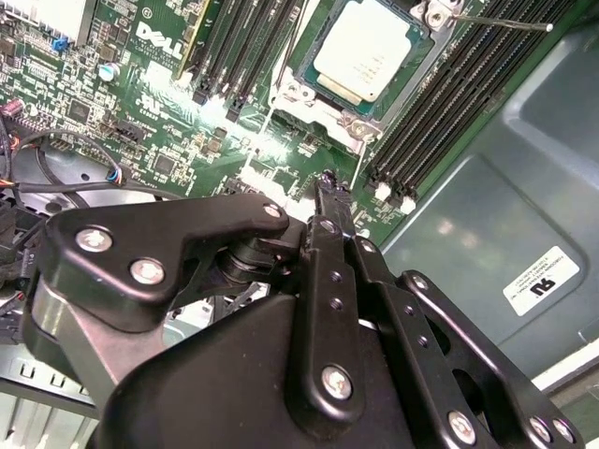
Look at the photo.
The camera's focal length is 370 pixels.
- the spot at column 511, row 42 depth from viewpoint: 20.1 centimetres
- the spot at column 279, row 15 depth from viewpoint: 19.6 centimetres
- the spot at column 341, row 123 depth from viewpoint: 22.2 centimetres
- the spot at column 346, row 232 depth from viewpoint: 13.4 centimetres
